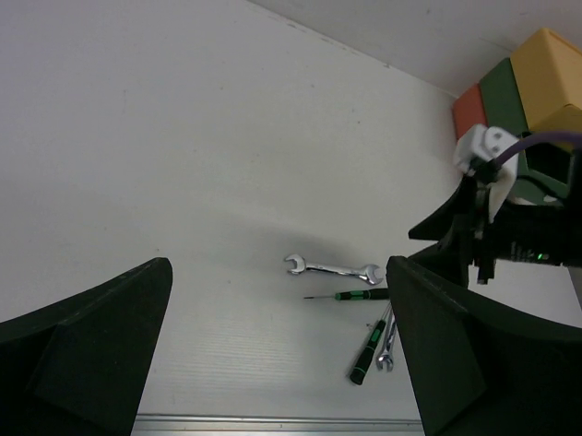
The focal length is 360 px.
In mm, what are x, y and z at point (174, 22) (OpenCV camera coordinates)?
(-183, -308, 569)

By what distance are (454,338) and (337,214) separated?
460mm

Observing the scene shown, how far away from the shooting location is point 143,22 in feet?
1.782

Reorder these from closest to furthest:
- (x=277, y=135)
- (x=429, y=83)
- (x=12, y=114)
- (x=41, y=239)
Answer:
(x=41, y=239), (x=12, y=114), (x=277, y=135), (x=429, y=83)

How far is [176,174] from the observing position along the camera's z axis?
46.4cm

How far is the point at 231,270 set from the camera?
44.2 centimetres

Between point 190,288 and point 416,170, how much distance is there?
46.2cm

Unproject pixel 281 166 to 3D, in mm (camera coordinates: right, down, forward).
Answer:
(-14, -77, 540)

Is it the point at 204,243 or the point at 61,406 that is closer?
the point at 61,406

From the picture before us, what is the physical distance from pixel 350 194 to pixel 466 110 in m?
0.388

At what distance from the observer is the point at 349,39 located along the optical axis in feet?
2.413

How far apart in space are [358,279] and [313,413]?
18.6 cm

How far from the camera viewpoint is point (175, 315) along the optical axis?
394 mm

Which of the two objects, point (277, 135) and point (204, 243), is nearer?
point (204, 243)

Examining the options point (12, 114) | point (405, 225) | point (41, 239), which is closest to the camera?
point (41, 239)

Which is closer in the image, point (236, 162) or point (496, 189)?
point (496, 189)

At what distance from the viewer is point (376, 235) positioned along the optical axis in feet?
1.841

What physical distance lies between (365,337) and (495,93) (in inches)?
21.64

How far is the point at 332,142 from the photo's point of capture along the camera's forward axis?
1.986 feet

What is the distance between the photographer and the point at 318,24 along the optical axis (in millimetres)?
711

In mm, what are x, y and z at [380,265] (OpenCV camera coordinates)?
(134, 72, 540)

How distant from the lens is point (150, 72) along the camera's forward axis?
512mm

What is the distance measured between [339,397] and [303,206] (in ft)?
0.844
